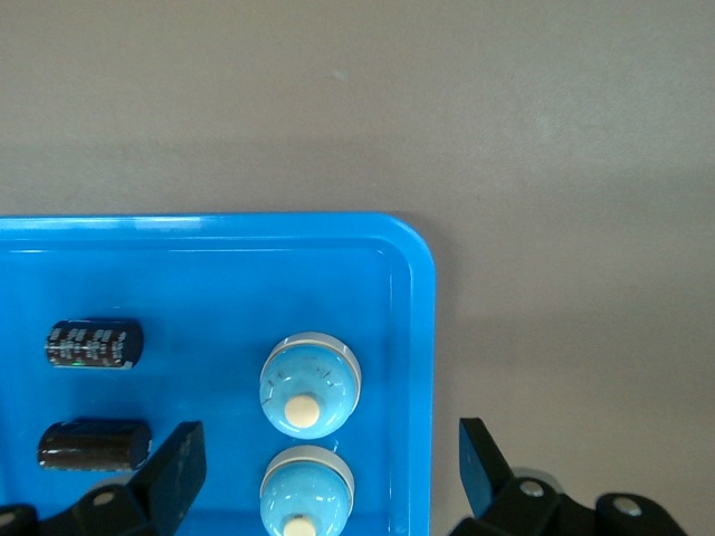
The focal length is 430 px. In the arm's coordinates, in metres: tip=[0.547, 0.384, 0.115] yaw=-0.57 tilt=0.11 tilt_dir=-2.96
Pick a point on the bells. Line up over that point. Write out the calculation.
Bells: pixel (306, 493)
Where the gripper would land: (355, 329)
Offset right in the image ≈ -0.030 m
Offset up in the image ≈ -0.098 m
Image right, in the arm's axes = (cos(yaw), sin(yaw)) = (cos(-0.57), sin(-0.57)) = (0.842, -0.540)
Image up, in the arm's axes = (-sin(yaw), cos(yaw)) = (0.540, 0.842)
Move = offset right × image right + offset up × image up = -0.030 × (0.842, -0.540) + (-0.098) × (0.540, 0.842) = (-0.078, -0.066) m
Target = tip + move = (0.547, 0.384) + (-0.078, -0.066) = (0.469, 0.318) m
Distance to move = √((-0.078)² + (-0.066)²) = 0.102 m
Lined up before the move (within 0.02 m)? 0.102 ≥ 0.02, so no
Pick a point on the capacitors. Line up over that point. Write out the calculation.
Capacitors: pixel (95, 344)
Where the gripper would land: (355, 329)
Offset right in the image ≈ -0.153 m
Offset up in the image ≈ -0.001 m
Image right, in the arm's axes = (cos(yaw), sin(yaw)) = (cos(-0.57), sin(-0.57)) = (0.842, -0.540)
Image up, in the arm's axes = (-sin(yaw), cos(yaw)) = (0.540, 0.842)
Move = offset right × image right + offset up × image up = -0.153 × (0.842, -0.540) + (-0.001) × (0.540, 0.842) = (-0.129, 0.082) m
Target = tip + move = (0.547, 0.384) + (-0.129, 0.082) = (0.418, 0.466) m
Distance to move = √((-0.129)² + 0.082²) = 0.153 m
Lined up before the move (within 0.02 m)? 0.153 ≥ 0.02, so no
